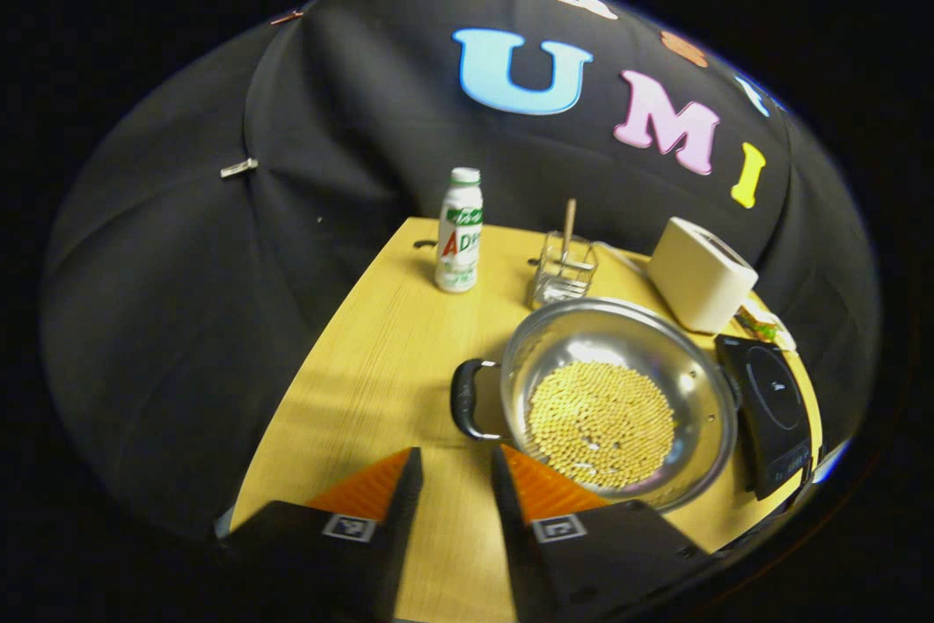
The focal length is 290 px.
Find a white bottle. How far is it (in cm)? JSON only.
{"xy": [459, 230], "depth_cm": 34.8}
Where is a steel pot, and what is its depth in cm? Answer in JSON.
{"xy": [690, 370], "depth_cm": 26.8}
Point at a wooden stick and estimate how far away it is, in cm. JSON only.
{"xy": [569, 227], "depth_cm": 40.9}
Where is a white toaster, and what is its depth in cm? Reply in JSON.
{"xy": [699, 272], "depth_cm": 37.4}
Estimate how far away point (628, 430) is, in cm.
24.9
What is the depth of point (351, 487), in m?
0.09
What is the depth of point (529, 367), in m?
0.29
